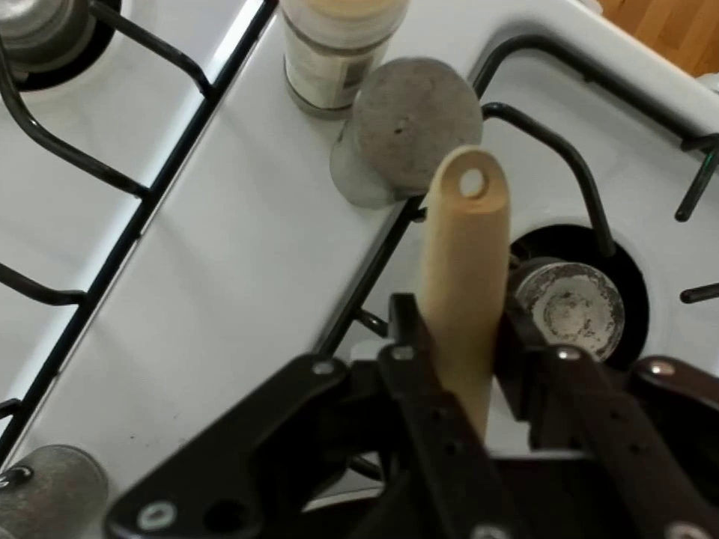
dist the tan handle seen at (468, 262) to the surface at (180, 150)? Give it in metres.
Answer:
I'd say 0.172 metres.
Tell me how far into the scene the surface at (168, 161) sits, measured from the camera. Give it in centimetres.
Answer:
Looks like 25.9 centimetres.
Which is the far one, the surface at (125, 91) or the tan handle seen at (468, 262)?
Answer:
The farther one is the surface at (125, 91).
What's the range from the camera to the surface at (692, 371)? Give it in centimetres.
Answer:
About 11.9 centimetres.
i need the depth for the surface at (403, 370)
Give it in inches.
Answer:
It's roughly 4.7 inches from the lens.
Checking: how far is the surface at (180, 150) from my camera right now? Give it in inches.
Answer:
About 10.2 inches.
